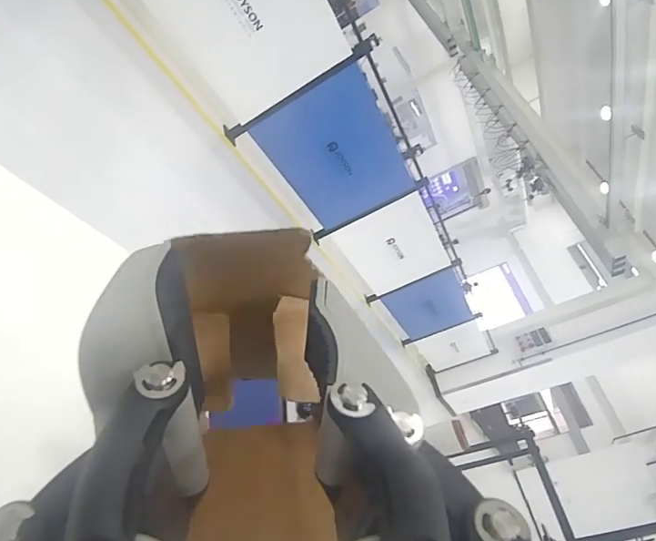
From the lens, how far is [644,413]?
253.36 inches

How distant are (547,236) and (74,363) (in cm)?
715.1

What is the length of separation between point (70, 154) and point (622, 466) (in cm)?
753.1

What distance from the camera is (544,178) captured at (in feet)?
20.625

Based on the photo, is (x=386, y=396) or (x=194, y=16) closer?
(x=386, y=396)

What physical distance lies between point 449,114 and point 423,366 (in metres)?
3.500

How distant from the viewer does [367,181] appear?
3.953 m

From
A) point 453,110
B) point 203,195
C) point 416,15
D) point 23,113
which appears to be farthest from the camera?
point 453,110

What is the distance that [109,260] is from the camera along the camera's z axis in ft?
1.908

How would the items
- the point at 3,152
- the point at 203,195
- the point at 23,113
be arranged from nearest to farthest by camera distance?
the point at 3,152
the point at 23,113
the point at 203,195

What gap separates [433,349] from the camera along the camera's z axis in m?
6.297

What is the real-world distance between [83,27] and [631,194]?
20.428 ft

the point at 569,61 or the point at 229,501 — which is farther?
the point at 569,61

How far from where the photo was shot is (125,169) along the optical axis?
195.8 centimetres

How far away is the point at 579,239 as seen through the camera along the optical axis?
652.2cm

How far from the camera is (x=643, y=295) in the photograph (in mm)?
5611

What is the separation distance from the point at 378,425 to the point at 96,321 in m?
0.068

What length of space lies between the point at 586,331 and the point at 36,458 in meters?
6.711

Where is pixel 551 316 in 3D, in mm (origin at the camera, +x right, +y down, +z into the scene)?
(2940, 615, 6151)

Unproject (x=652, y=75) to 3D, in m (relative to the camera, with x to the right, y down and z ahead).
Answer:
(3.276, -1.968, 4.787)

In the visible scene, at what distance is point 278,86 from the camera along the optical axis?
3157 mm

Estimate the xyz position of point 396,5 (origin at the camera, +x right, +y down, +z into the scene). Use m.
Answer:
(0.759, -2.975, 5.133)

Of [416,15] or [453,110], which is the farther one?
[453,110]
